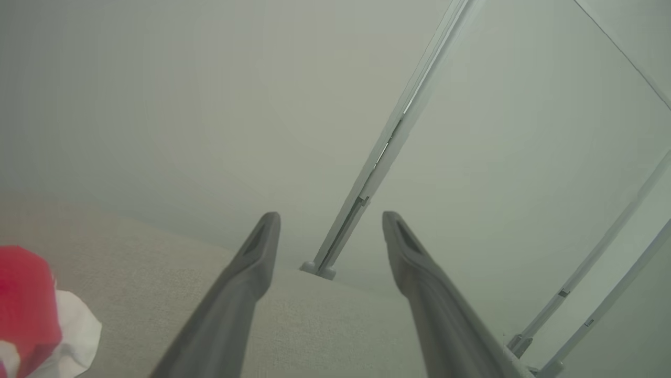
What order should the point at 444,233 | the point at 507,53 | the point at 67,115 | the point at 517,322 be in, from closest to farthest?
the point at 67,115 < the point at 507,53 < the point at 444,233 < the point at 517,322

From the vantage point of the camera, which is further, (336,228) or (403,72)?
(336,228)

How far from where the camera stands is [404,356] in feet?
1.316

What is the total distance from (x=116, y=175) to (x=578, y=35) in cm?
129.9

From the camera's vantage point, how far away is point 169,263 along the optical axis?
0.350 metres

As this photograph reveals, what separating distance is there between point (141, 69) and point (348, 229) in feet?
2.107

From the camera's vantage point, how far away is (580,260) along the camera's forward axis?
1.024 meters

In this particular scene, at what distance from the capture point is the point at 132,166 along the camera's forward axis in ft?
1.994

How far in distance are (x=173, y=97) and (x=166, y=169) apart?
173 millimetres

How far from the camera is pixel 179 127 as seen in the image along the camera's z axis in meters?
0.598

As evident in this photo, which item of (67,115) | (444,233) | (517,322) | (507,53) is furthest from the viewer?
(517,322)

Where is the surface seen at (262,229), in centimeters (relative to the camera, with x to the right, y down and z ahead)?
(-2.6, 1.0, 9.2)

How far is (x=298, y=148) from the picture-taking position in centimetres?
67.1

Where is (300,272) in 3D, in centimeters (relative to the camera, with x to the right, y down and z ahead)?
(-7.0, 13.7, 49.5)

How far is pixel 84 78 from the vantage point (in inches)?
20.61

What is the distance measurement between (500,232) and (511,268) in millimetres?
184

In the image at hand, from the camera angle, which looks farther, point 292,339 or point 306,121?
point 306,121

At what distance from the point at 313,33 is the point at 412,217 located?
57.3cm

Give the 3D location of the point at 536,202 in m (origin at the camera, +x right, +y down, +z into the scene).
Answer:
(0.689, 0.006, 0.881)

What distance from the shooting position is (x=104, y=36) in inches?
19.85

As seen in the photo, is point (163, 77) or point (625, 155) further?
point (625, 155)

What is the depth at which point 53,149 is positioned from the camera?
560 millimetres

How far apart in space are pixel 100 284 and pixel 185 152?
16.64 inches
